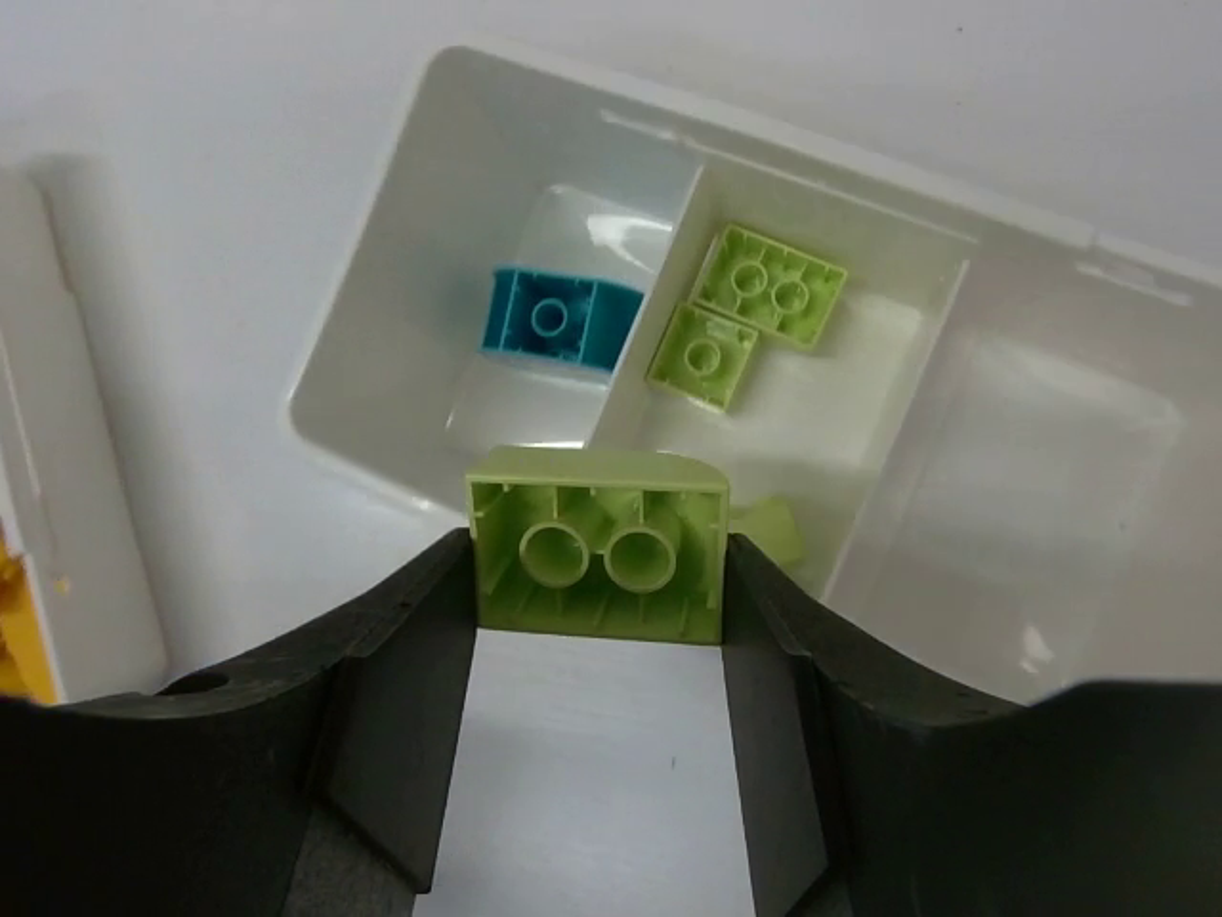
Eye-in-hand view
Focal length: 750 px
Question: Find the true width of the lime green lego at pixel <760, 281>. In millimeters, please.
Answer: 31

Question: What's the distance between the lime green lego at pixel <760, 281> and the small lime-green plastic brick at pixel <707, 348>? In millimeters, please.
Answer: 31

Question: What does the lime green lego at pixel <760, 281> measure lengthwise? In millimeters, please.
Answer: 47

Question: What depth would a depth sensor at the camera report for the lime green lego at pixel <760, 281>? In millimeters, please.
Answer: 275

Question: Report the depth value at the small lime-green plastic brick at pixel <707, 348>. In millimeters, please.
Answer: 276

